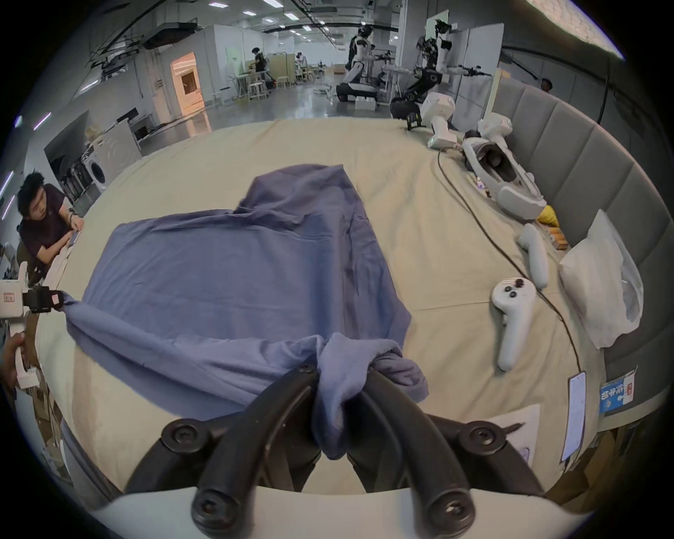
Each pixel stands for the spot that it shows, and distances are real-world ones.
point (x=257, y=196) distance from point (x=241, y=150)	329 mm
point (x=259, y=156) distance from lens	421 mm
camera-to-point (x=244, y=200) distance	275 mm
